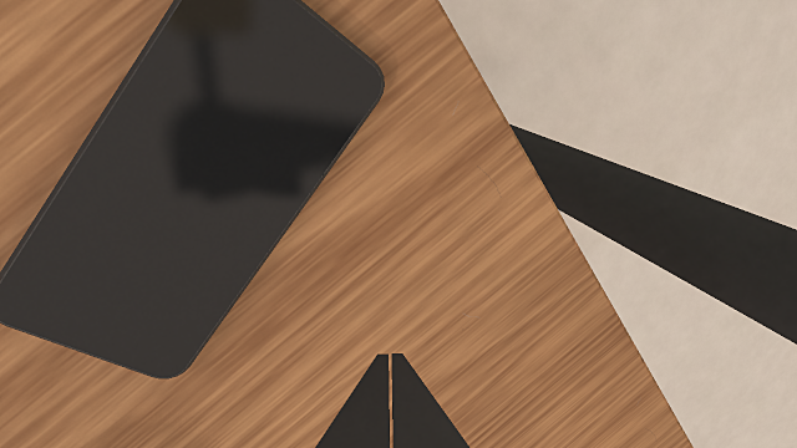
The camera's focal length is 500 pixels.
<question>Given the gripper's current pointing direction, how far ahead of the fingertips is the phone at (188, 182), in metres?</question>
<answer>0.072 metres.</answer>
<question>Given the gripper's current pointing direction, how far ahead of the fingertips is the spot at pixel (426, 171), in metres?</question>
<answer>0.109 metres.</answer>
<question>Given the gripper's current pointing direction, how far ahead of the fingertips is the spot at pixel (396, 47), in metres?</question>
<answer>0.106 metres.</answer>
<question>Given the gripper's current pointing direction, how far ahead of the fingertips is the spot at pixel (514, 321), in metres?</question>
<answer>0.121 metres.</answer>
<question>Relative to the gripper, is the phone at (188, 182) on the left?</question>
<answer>Yes.</answer>
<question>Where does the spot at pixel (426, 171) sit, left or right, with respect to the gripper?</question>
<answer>Right.</answer>
